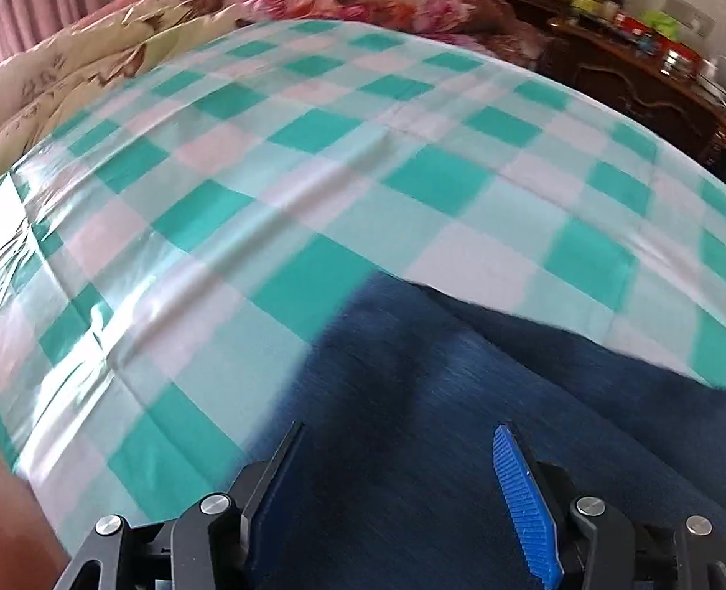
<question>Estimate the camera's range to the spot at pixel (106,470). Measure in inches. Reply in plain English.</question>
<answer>Measured from the camera, the spot at pixel (106,470) is 5 in away.</answer>
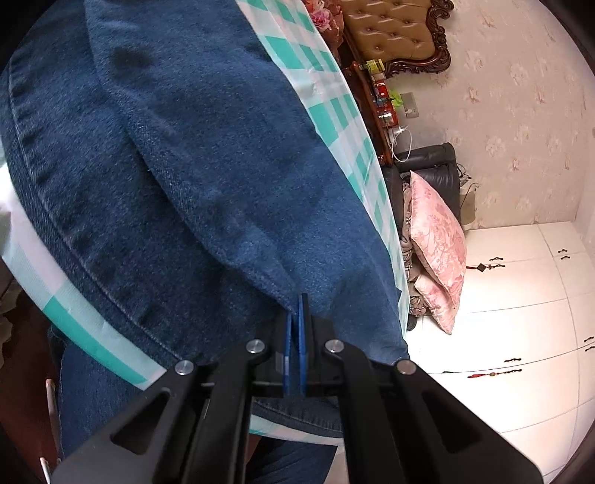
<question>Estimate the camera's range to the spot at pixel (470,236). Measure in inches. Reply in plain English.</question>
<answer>Measured from the camera, the spot at pixel (470,236) is 61 in away.</answer>
